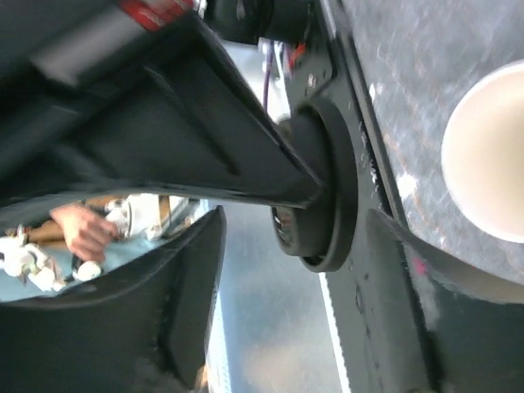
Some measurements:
**sideways offset the cup vs gripper
(Unit: millimeters) Just the number. Positive means right.**
164

